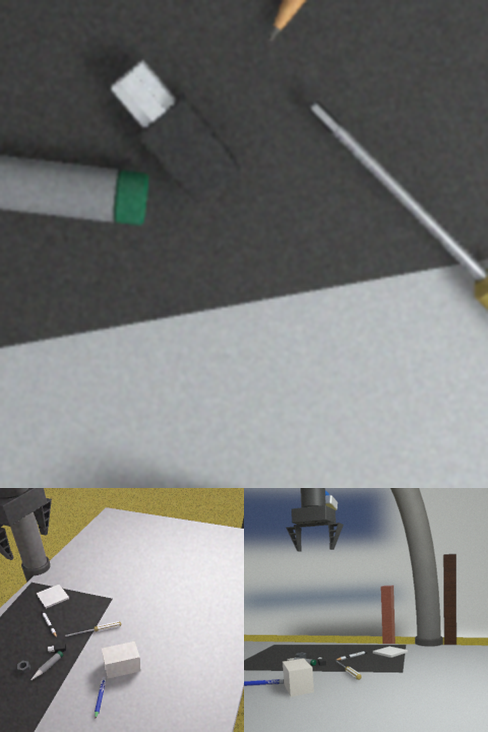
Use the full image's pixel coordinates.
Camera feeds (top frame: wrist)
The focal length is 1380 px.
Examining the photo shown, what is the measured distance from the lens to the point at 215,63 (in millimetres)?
408

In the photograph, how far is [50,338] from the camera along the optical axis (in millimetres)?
427

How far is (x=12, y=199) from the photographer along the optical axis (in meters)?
0.400

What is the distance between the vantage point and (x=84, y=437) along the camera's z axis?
1.434 ft

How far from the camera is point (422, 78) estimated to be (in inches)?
16.16
